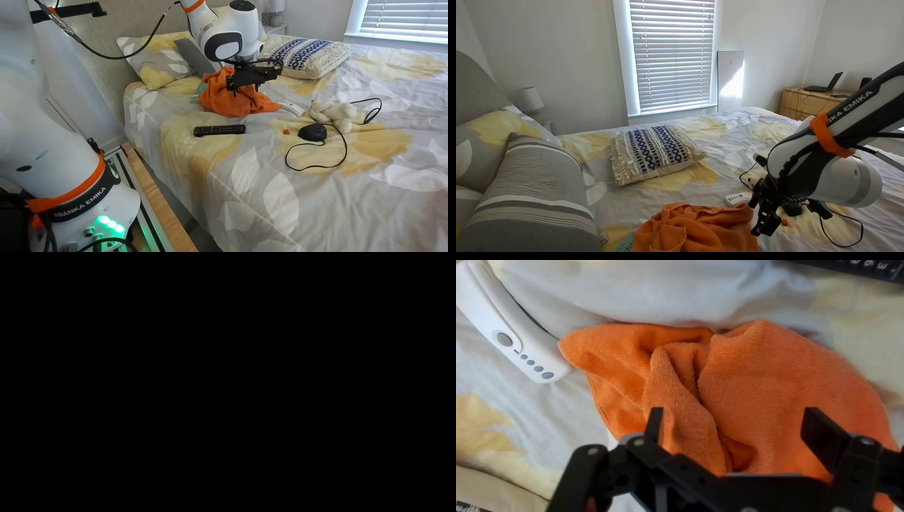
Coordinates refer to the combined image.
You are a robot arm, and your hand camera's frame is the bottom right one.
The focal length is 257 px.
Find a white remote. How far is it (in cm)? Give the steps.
Position in the image: (508, 323)
Edges: (488, 340), (522, 309)
Apparent span = √((522 − 488)² + (340 − 309)²) = 46 px
True span ≈ 4.6 cm
Depth = focal length × true span / apparent span = 257 × 4.6 / 46 = 25.7 cm
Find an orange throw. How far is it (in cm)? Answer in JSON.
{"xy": [770, 375], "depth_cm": 21.3}
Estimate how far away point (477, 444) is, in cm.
40.6
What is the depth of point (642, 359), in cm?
23.5
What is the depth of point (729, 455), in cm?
24.5
